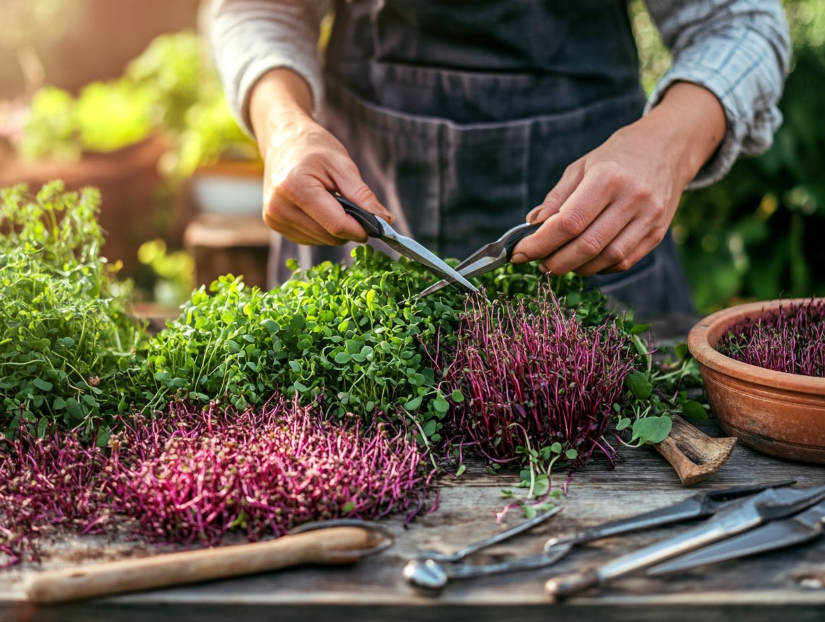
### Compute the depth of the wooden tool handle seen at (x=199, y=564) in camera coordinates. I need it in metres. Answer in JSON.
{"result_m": 0.533}

